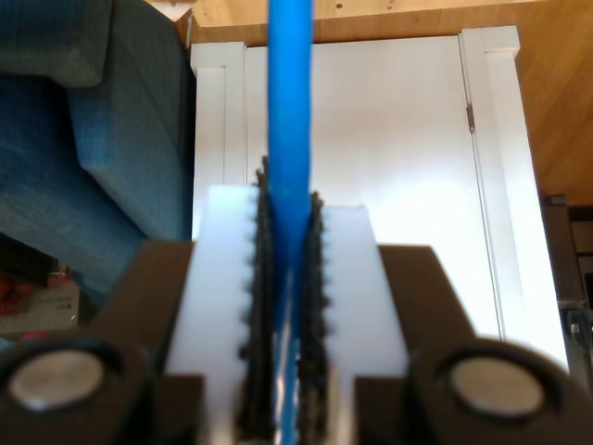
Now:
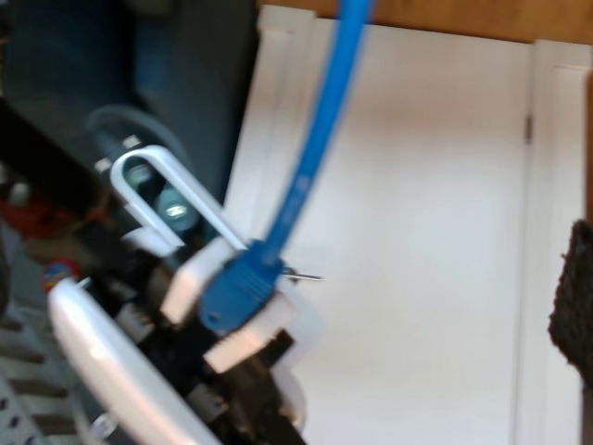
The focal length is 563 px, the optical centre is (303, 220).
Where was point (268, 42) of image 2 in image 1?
[203, 80]
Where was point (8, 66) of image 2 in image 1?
out of view
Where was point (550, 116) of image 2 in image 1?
[490, 101]
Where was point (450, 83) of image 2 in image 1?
[389, 88]
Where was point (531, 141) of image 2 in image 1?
[474, 128]
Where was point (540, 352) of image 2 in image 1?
[528, 332]
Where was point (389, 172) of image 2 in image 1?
[348, 186]
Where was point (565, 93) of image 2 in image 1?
[499, 76]
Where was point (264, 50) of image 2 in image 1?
[201, 89]
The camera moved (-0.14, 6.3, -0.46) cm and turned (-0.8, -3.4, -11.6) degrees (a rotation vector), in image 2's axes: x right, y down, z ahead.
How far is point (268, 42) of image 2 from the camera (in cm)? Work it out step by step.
In image 1: (203, 80)
Lens distortion: small
With the camera's turn undone = (203, 80) rotated by (0.8, 3.4, 11.6) degrees = (267, 59)
Shift in y = 59 − 42 = 17 px
Pixels from centre = 59 − 220 = -161 px
Depth = (focal length × move down − pixels from centre × move ahead) ÷ shift = (563 × 6.3 − (-161) × (-0.46)) ÷ 17 = (3546.9 − 74.06) ÷ 17 = 3472.84 ÷ 17 = 204.3 cm
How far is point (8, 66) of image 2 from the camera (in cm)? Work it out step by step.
In image 1: out of view, so can't triangulate
Depth ≈ 98.9 cm
